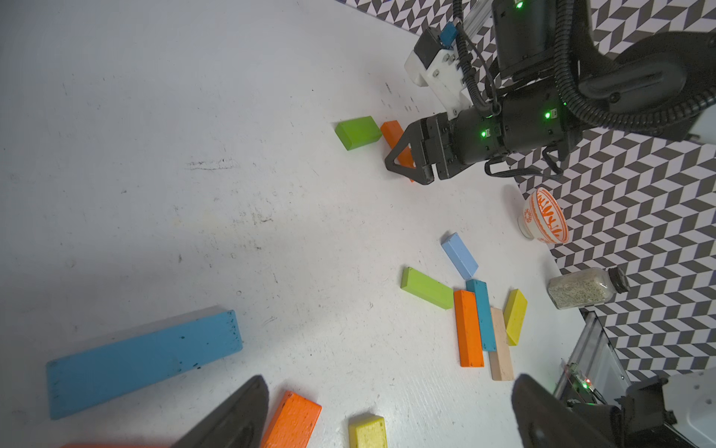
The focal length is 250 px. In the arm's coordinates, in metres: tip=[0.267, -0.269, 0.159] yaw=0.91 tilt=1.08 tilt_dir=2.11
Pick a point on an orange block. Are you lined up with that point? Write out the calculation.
Orange block: at (290, 421)
Going straight down, the gripper lands at: (282, 382)
Error right in the picture ≈ 0.007 m
Error up in the picture ≈ -0.024 m
Picture right, in the arm's axes = (cos(yaw), sin(yaw)) = (cos(0.91), sin(0.91)) = (0.614, 0.790)
Picture up, in the arm's axes = (-sin(yaw), cos(yaw)) = (-0.790, 0.614)
Move = error right × picture right + error up × picture up = 0.007 × (0.614, 0.790) + (-0.024) × (-0.790, 0.614) = (0.023, -0.009) m
Target = tip + move = (0.267, -0.269) + (0.023, -0.009) = (0.290, -0.278) m
Length of the move = √(0.023² + (-0.009)²) = 0.025 m
Lined up (within 0.02 m)? 0.025 ≥ 0.02, so no
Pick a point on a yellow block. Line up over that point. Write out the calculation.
Yellow block: at (368, 431)
Going straight down, the gripper lands at: (282, 382)
Error right in the picture ≈ 0.073 m
Error up in the picture ≈ -0.033 m
Picture right, in the arm's axes = (cos(yaw), sin(yaw)) = (cos(0.91), sin(0.91)) = (0.614, 0.790)
Picture up, in the arm's axes = (-sin(yaw), cos(yaw)) = (-0.790, 0.614)
Move = error right × picture right + error up × picture up = 0.073 × (0.614, 0.790) + (-0.033) × (-0.790, 0.614) = (0.071, 0.037) m
Target = tip + move = (0.267, -0.269) + (0.071, 0.037) = (0.338, -0.232) m
Length of the move = √(0.071² + 0.037²) = 0.080 m
Lined up already (within 0.02 m)? 0.080 ≥ 0.02, so no
